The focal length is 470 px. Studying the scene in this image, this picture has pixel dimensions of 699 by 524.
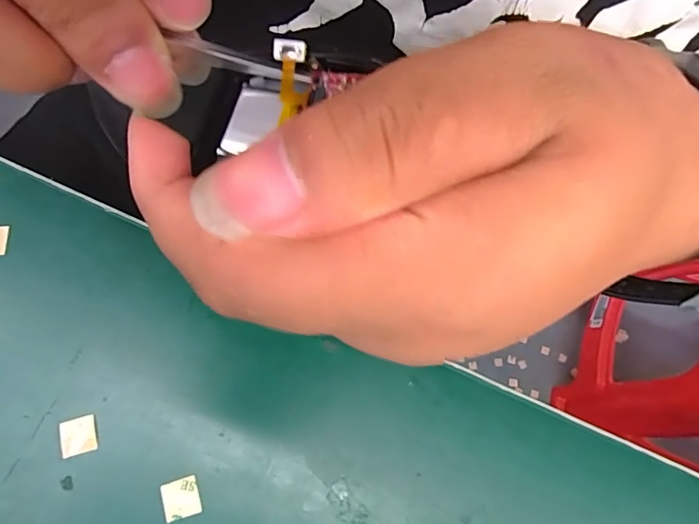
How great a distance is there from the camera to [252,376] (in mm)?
225

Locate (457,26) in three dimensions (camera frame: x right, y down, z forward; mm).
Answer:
(37, -82, 168)

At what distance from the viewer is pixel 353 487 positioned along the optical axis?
21.4cm

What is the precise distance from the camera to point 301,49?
103mm

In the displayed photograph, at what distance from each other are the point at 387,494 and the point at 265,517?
0.180 ft

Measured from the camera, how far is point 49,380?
0.21 m

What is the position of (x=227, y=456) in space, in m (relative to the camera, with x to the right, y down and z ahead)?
(-0.056, 0.088, 0.211)

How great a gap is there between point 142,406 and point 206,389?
0.097ft

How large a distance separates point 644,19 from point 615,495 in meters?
0.20

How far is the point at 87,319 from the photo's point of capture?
0.727 feet

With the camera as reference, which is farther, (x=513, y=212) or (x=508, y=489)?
(x=508, y=489)

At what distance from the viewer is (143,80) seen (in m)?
0.10

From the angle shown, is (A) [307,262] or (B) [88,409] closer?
(A) [307,262]

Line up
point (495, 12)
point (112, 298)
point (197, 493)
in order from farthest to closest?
point (112, 298) > point (197, 493) > point (495, 12)

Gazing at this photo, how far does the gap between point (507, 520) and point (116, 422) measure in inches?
7.16

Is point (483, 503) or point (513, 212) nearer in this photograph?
point (513, 212)

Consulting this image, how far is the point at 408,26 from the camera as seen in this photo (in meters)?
0.17

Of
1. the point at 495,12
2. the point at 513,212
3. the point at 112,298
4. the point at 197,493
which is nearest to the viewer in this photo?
the point at 513,212

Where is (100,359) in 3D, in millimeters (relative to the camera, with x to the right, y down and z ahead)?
(-119, 46, 216)

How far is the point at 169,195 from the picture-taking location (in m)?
0.09

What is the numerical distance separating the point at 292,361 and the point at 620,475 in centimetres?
16.2

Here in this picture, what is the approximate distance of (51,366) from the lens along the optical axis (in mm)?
212

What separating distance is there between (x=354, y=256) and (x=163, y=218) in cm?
3.9
